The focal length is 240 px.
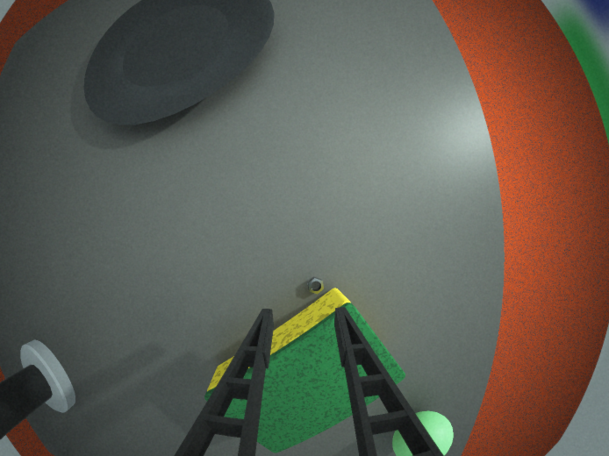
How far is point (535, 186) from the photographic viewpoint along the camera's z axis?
89.3 centimetres

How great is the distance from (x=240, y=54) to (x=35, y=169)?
0.789 feet

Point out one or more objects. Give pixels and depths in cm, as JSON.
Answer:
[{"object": "ball", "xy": [433, 427], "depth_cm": 12.9}, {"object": "plate", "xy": [175, 52], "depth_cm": 14.3}, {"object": "sponge", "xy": [306, 376], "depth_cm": 11.8}, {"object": "nut", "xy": [318, 289], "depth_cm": 15.5}]

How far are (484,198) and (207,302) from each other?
9.56 inches

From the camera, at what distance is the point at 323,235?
0.521 feet

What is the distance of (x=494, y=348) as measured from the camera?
17.8 cm

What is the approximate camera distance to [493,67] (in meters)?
0.876

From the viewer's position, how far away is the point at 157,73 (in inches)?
5.58

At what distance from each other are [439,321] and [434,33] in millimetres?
288

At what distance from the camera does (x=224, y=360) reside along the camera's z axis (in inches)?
5.96

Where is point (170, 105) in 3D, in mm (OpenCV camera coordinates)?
(-93, -85, 134)

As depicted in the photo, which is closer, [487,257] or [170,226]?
[170,226]

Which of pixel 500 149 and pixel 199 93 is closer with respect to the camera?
pixel 199 93

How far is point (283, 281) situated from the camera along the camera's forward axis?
0.512ft

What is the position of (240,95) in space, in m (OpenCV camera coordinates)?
(-0.046, -0.097, 0.153)

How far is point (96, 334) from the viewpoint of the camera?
0.139m

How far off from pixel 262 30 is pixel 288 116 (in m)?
0.079

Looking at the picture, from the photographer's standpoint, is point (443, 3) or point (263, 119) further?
point (443, 3)
